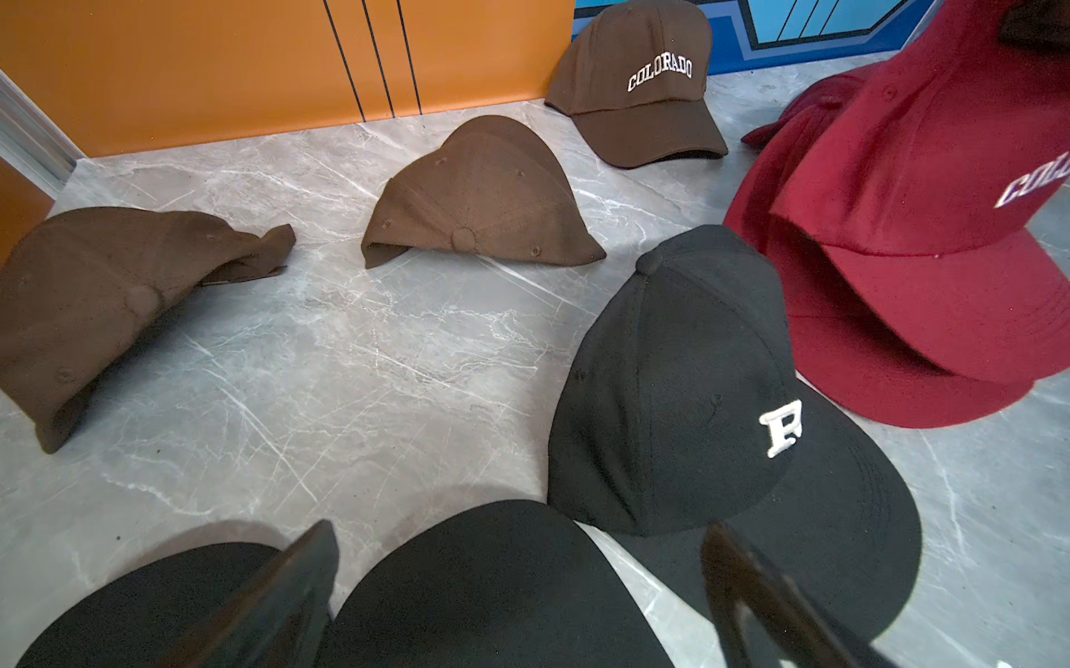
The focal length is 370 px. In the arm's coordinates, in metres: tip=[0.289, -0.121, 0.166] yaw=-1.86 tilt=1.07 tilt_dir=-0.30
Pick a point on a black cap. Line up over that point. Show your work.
Black cap: at (692, 437)
Going straight down, the gripper lands at: (517, 571)
Gap right in the image ≈ 0.090 m
Gap up in the image ≈ 0.053 m
Image right, in the arm's axes = (cos(yaw), sin(yaw)) = (cos(-1.86), sin(-1.86)) = (-0.285, -0.958)
Image up, in the arm's axes = (-sin(yaw), cos(yaw)) = (0.958, -0.285)
Move = gap right · image right + gap up · image up = 0.090 · (-0.285, -0.958) + 0.053 · (0.958, -0.285) = (0.025, -0.101) m
New position = tip + move = (0.289, -0.121) + (0.025, -0.101) = (0.314, -0.222) m
Length of the move = √(0.025² + (-0.101)²) = 0.104 m
Lined up before moving (within 0.02 m)? 0.104 ≥ 0.02, so no
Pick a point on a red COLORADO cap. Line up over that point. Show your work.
Red COLORADO cap: at (915, 191)
Going straight down, the gripper lands at: (517, 571)
Gap right in the image ≈ 0.230 m
Gap up in the image ≈ 0.173 m
Image right, in the arm's axes = (cos(yaw), sin(yaw)) = (cos(-1.86), sin(-1.86)) = (-0.285, -0.958)
Image up, in the arm's axes = (-sin(yaw), cos(yaw)) = (0.958, -0.285)
Move = gap right · image right + gap up · image up = 0.230 · (-0.285, -0.958) + 0.173 · (0.958, -0.285) = (0.100, -0.270) m
New position = tip + move = (0.289, -0.121) + (0.100, -0.270) = (0.389, -0.391) m
Length of the move = √(0.100² + (-0.270)²) = 0.288 m
Lined up before moving (within 0.02 m)? 0.288 ≥ 0.02, so no
